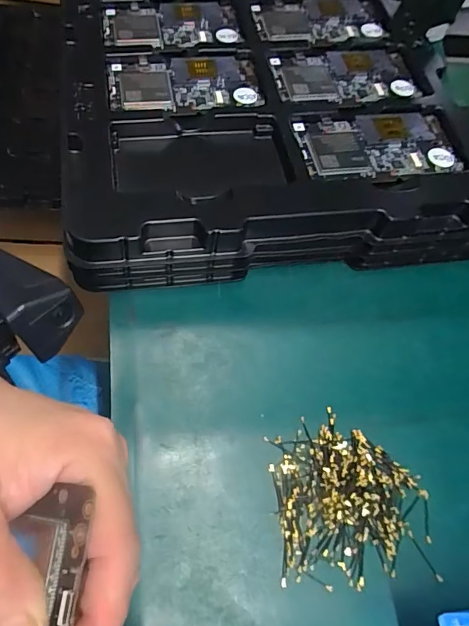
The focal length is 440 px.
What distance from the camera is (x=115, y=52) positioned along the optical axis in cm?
37.0

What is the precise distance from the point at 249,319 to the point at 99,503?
0.648ft

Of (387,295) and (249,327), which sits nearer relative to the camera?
(249,327)

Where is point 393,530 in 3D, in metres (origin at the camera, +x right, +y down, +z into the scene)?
(0.090, 0.125, 0.272)

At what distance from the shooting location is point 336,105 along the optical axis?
37.7cm

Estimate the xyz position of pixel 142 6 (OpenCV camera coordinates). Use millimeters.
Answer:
(-89, -294, 405)

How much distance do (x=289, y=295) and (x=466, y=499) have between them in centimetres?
16.7

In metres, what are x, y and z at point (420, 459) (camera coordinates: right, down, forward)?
(0.115, 0.091, 0.295)

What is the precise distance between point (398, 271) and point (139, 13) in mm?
336

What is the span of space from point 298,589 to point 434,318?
8.25 inches

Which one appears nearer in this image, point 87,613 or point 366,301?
point 87,613

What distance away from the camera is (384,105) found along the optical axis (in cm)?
38.2

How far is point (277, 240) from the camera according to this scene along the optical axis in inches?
12.63

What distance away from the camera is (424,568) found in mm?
265

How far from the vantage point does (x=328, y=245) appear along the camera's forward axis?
13.18 inches

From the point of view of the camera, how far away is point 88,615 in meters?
0.121

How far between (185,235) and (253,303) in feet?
0.229

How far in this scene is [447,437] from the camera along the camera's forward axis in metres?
0.306

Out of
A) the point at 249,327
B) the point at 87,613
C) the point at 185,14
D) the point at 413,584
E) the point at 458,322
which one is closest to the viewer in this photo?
the point at 87,613

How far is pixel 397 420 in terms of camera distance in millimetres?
303

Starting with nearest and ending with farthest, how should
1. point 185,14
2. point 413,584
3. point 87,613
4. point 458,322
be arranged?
point 87,613
point 413,584
point 458,322
point 185,14

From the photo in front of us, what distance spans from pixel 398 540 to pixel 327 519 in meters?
0.042

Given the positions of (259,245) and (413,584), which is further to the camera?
(259,245)
